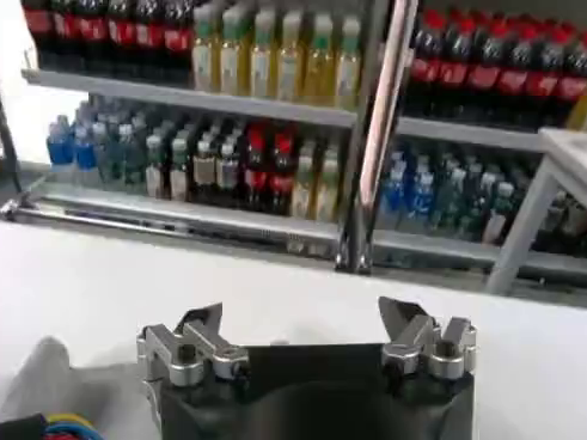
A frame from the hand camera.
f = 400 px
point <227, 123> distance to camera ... 50.0 inches.
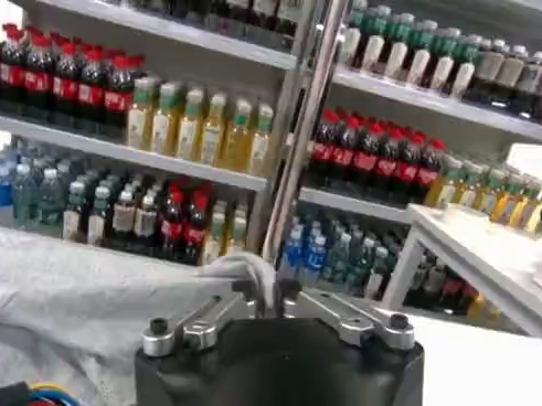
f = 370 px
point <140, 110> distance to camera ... 40.6 inches.
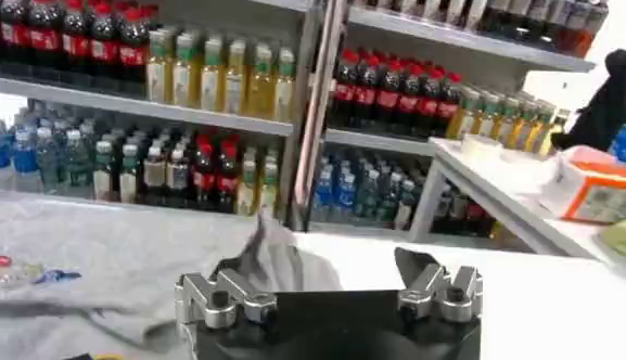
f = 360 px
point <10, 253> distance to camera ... 11.5 inches.
